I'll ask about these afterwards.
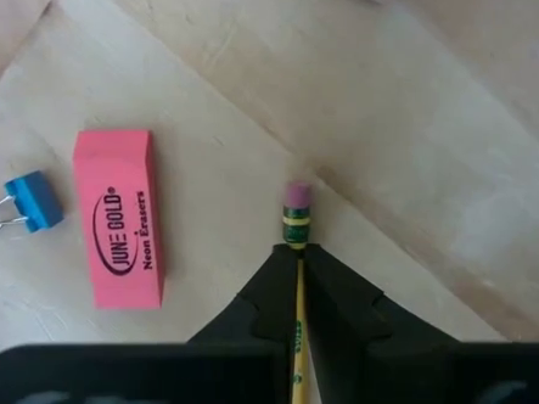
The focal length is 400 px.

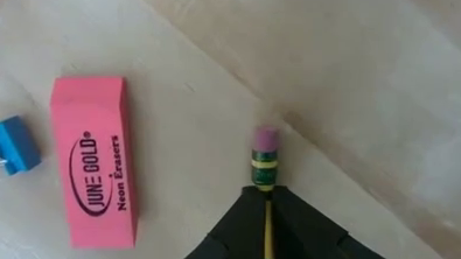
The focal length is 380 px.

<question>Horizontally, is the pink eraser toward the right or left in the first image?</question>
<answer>Left.</answer>
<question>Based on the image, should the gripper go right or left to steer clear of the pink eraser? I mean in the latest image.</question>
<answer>Right.</answer>
